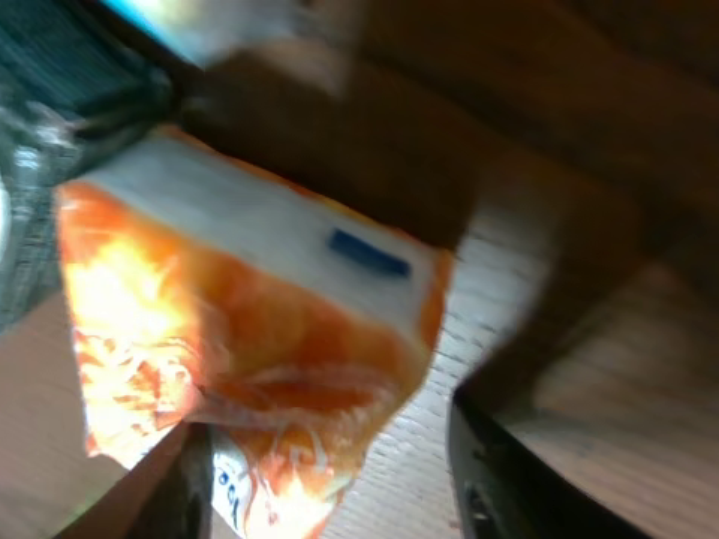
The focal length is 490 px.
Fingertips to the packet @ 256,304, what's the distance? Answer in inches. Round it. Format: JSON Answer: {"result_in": 2}
